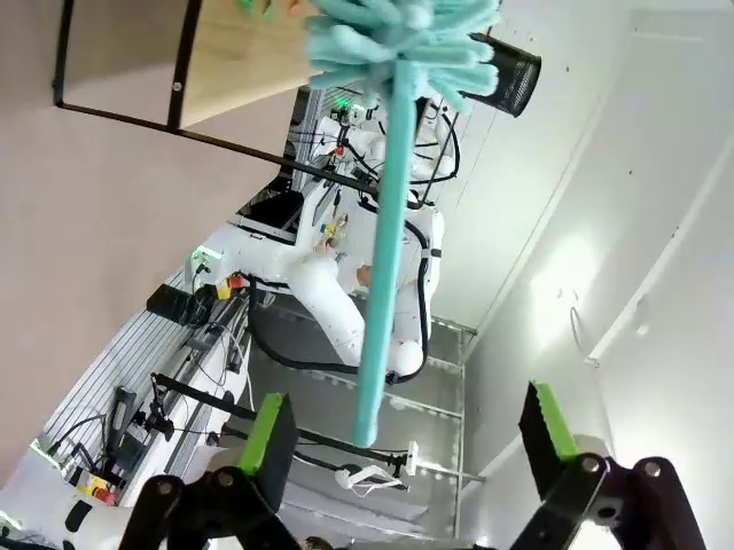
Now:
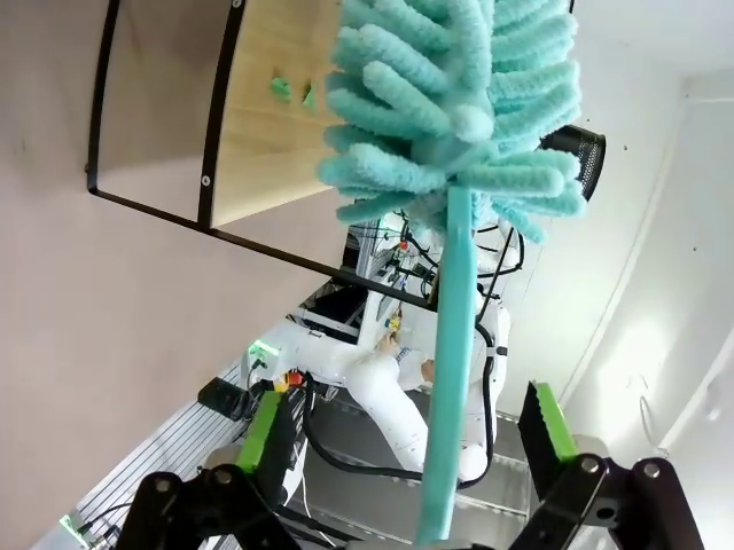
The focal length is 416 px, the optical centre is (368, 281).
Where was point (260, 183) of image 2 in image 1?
[224, 88]
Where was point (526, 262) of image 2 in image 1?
[461, 172]
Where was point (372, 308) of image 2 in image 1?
[308, 213]
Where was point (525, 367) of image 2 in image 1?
[457, 272]
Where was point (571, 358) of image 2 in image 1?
[503, 266]
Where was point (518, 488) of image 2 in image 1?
[453, 391]
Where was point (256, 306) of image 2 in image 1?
[202, 209]
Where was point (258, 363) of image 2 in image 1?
[202, 268]
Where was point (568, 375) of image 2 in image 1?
[499, 282]
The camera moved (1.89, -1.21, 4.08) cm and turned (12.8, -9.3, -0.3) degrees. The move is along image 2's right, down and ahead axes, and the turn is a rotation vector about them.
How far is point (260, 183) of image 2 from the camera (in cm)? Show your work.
Same point in image 1: (224, 88)
Lens distortion: too large to triangulate
Depth ≈ 33.0 cm
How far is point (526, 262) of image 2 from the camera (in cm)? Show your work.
Same point in image 1: (461, 172)
Lens distortion: too large to triangulate
Depth ≈ 352.8 cm
